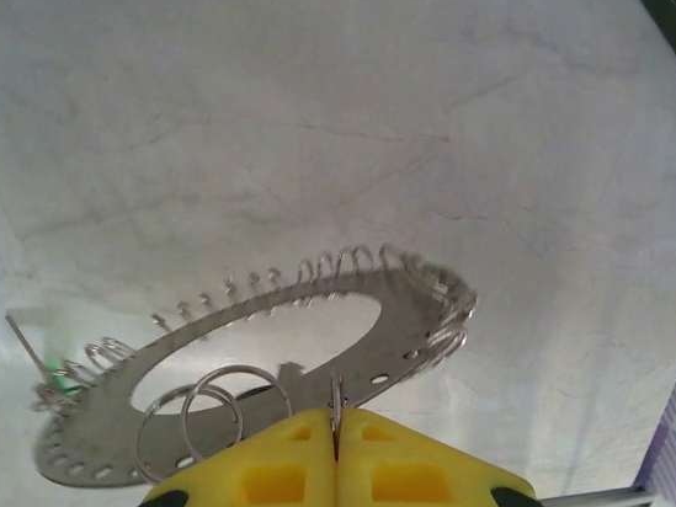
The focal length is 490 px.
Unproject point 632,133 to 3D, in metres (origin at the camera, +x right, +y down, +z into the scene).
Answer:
(0.245, -0.100, 0.402)

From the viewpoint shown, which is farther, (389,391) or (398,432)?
(389,391)

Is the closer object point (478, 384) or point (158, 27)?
point (158, 27)

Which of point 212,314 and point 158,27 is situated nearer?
point 158,27

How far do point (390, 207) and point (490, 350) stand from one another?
0.533 feet

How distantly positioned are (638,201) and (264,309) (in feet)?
1.19

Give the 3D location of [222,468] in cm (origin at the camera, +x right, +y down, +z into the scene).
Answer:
(-1.7, 3.1, 6.9)

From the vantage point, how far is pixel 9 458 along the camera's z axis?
221 millimetres

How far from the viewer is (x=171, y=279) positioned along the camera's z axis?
0.24m

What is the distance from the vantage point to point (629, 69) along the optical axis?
37.8 cm

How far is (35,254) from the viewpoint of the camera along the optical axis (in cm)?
20.5

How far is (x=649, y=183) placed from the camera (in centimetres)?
43.6

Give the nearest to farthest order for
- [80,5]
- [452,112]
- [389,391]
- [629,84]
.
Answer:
[80,5] → [452,112] → [389,391] → [629,84]

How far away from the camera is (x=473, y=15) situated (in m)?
0.29

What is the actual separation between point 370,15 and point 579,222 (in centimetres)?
25.2

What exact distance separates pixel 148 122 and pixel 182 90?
2.1cm

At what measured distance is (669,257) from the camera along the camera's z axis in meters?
0.49

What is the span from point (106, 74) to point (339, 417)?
184mm

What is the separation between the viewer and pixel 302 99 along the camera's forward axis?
0.25 metres

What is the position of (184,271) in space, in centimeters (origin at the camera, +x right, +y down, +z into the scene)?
(-7.7, 0.9, 24.0)

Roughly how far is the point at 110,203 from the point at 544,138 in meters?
0.29

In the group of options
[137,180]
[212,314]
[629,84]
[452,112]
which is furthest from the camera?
[629,84]

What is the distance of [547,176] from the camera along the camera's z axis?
361 millimetres
